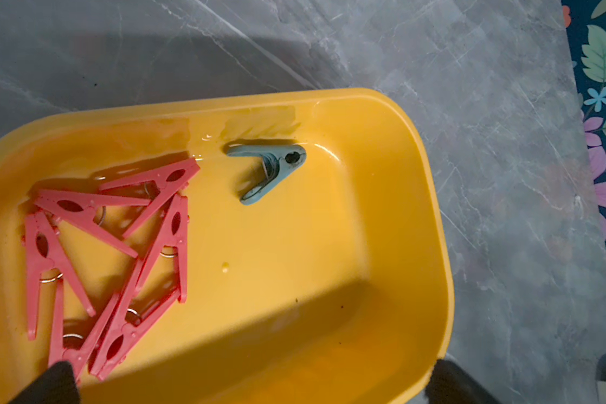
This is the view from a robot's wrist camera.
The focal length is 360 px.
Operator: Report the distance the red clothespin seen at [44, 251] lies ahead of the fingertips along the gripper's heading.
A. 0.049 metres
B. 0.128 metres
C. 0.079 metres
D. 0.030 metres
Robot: C.
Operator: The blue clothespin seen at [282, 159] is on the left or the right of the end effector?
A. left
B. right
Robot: B.
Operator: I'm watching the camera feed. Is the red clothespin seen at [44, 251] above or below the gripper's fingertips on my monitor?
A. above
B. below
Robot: A.
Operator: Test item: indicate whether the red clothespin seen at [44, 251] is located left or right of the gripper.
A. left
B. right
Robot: A.
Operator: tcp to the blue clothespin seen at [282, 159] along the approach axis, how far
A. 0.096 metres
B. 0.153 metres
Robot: B.
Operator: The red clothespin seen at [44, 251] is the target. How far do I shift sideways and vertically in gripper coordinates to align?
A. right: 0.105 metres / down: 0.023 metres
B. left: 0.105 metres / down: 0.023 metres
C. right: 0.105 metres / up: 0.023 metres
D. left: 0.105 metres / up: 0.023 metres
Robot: B.
